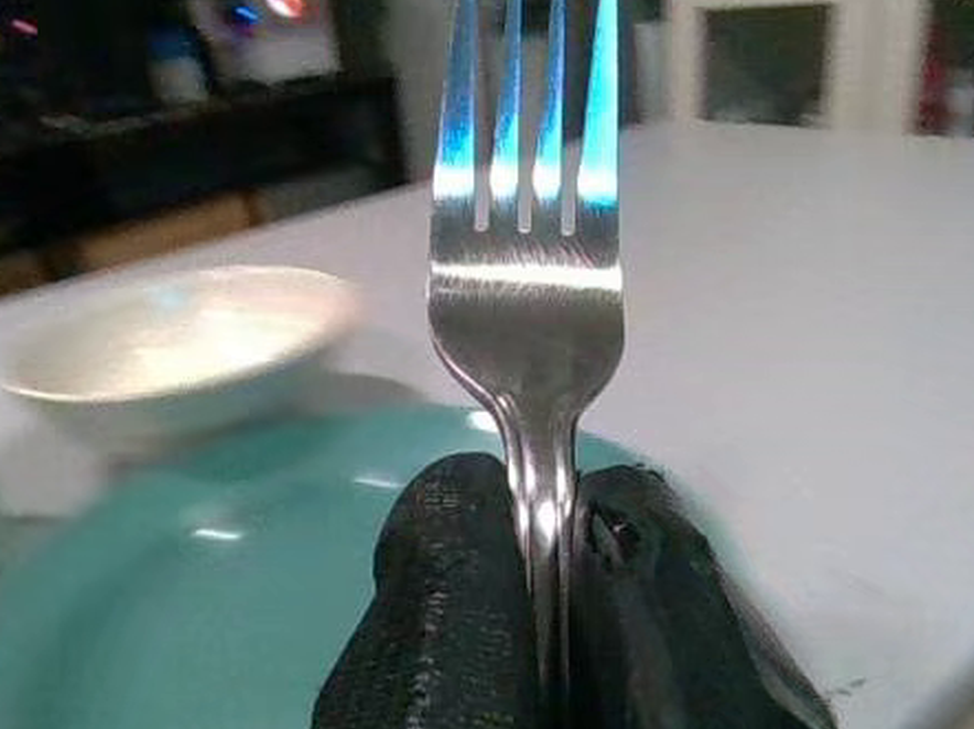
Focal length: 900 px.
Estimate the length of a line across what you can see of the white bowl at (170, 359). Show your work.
Real size ≈ 14.1 cm
Edges: (35, 404), (355, 298)
Apparent size = √((355 − 35)² + (404 − 298)²) = 337 px
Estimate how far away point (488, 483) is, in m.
0.088
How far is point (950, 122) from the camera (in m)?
1.104
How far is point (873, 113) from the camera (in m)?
1.134
